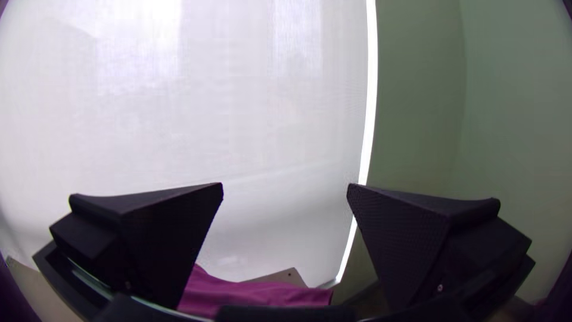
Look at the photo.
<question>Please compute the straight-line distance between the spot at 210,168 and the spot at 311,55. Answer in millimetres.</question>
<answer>314</answer>
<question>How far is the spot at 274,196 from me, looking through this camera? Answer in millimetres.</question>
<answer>463</answer>
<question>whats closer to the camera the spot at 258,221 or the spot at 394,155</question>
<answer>spot at 258,221</answer>
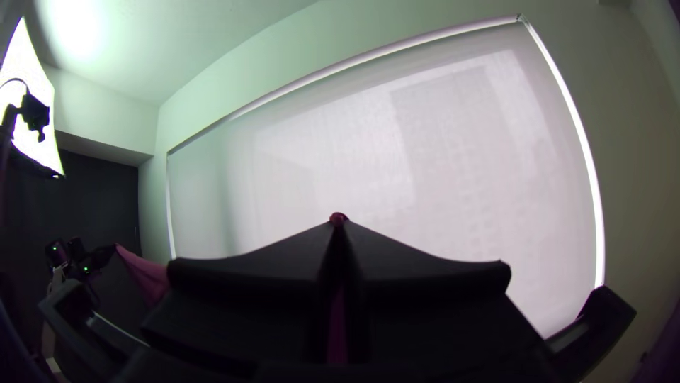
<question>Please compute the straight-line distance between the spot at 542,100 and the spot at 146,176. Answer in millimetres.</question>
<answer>2155</answer>
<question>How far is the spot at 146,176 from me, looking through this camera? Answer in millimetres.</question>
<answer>1303</answer>
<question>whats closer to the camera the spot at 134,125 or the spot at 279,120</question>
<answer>spot at 279,120</answer>
